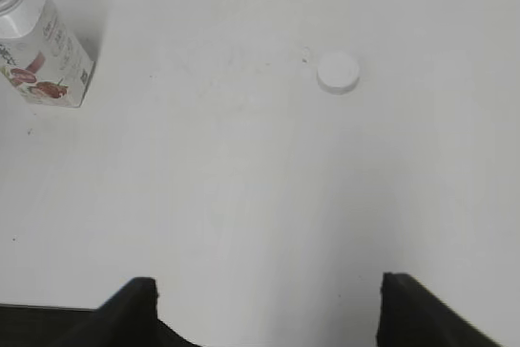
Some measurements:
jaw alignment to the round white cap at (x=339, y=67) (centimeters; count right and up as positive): (7.3, 1.3)
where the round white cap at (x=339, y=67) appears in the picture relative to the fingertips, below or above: above
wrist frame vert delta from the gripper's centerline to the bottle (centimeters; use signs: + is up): 3.1
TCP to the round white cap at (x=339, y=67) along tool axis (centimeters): 36.2
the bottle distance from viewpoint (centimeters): 38.8
